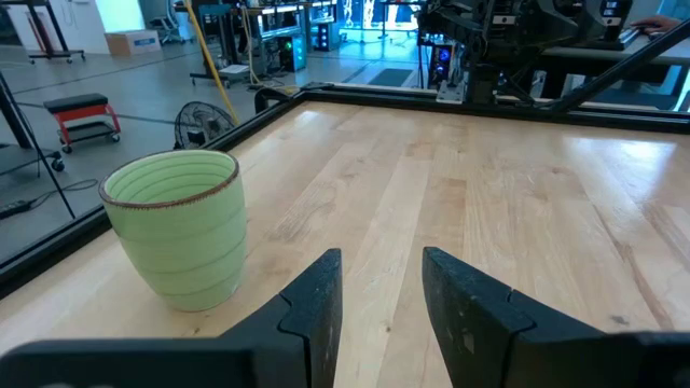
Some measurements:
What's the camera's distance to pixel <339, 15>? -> 5.61 m
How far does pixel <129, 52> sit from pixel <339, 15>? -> 3.35 m
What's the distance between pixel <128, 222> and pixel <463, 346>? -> 0.21 m
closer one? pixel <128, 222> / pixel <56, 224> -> pixel <128, 222>
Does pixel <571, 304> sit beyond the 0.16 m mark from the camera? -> yes
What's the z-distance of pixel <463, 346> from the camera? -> 0.08 m
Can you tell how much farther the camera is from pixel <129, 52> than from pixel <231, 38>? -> 0.72 m
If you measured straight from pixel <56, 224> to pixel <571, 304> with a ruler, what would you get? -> 2.36 m
